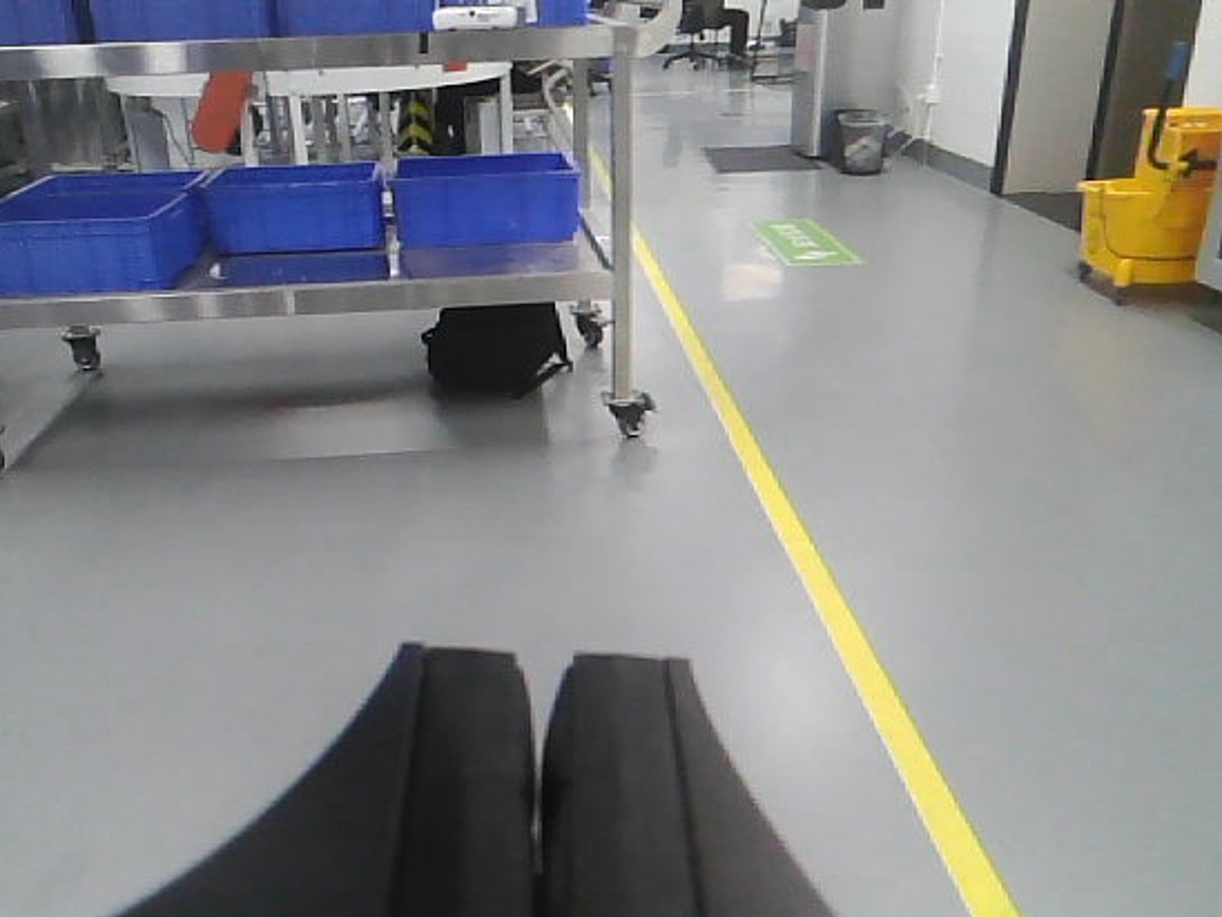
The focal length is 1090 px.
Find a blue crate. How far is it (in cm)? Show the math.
Position in the image: (451, 199)
Opposite edges: (396, 203), (579, 197)
Apparent span = sqrt((579 - 396)^2 + (203 - 197)^2) = 183 px
Actual span: about 43.3 cm
Distance from the camera = focal length * actual span / apparent span = 1090 * 43.3 / 183 = 257.9 cm
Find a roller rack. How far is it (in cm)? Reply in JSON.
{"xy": [585, 273], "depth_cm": 230.8}
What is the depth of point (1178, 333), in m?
3.00
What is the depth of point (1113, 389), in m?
2.63
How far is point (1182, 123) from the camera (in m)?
3.13
